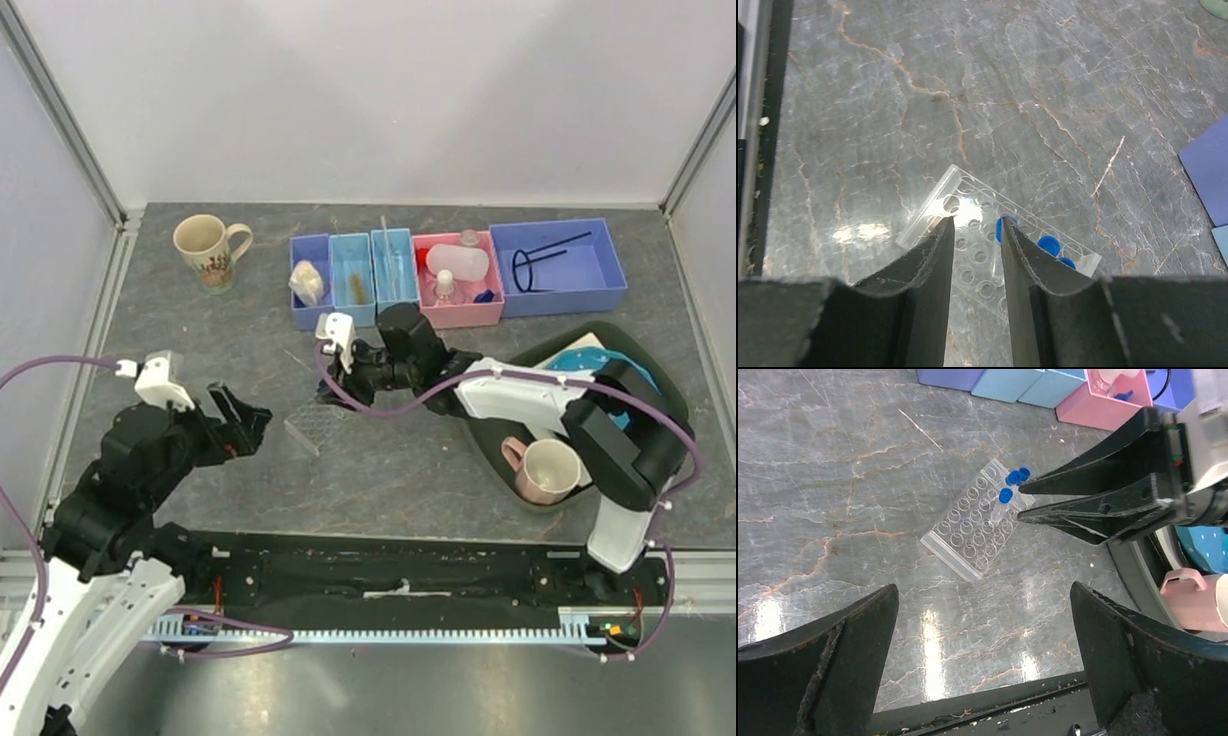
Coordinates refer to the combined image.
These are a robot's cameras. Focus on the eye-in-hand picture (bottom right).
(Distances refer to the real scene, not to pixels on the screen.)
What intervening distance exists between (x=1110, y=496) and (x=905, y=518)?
0.710 feet

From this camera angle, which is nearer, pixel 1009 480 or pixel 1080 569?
pixel 1009 480

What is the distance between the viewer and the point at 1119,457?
22.8 cm

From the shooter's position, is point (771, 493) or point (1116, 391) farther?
point (1116, 391)

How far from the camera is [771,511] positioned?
27.7 cm

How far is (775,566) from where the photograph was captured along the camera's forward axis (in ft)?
0.89

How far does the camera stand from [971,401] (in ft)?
1.33

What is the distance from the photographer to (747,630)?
254 mm

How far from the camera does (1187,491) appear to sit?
19.6 cm

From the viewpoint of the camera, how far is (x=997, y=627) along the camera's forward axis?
367 millimetres

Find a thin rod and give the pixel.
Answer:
[921, 430]

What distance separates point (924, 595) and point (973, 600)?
0.197 ft

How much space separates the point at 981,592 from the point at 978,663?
0.08 m

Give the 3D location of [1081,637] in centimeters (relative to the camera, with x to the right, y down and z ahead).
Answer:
(4.1, 3.7, 13.1)

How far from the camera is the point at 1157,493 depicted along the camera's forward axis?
0.18 metres

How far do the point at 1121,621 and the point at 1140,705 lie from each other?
0.02m

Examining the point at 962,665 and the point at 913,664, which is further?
the point at 962,665

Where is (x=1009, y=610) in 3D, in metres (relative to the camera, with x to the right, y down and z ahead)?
(0.028, 0.071, 0.379)
